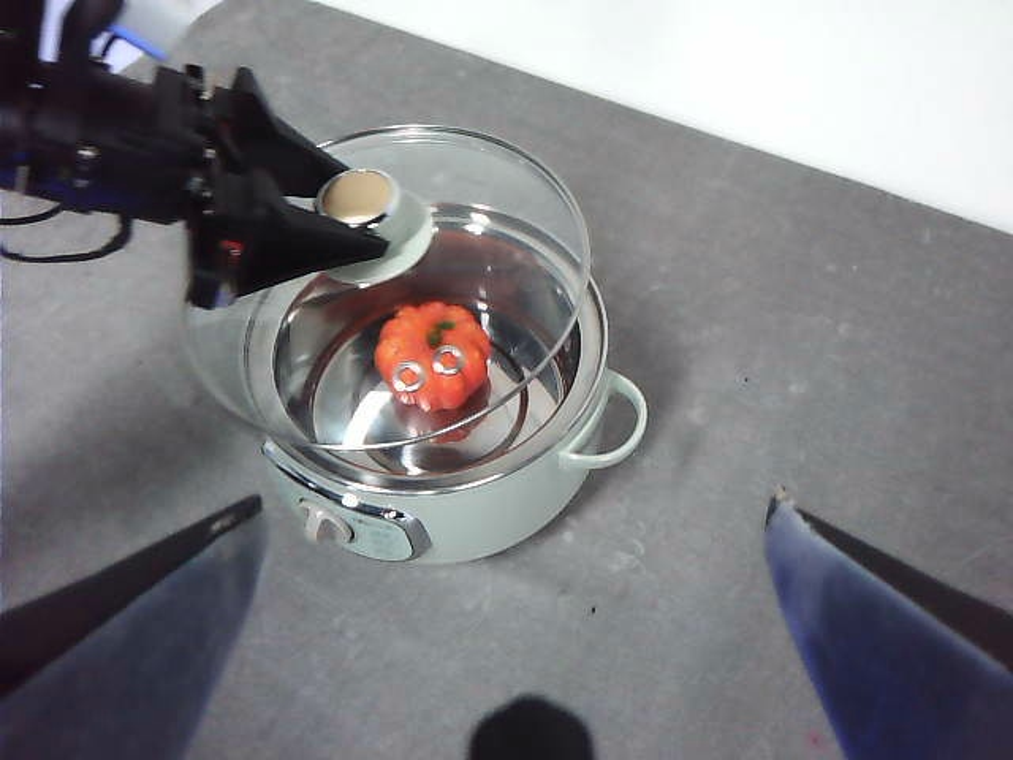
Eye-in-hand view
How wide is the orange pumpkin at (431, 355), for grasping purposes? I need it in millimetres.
74 mm
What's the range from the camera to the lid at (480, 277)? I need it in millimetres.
527 mm
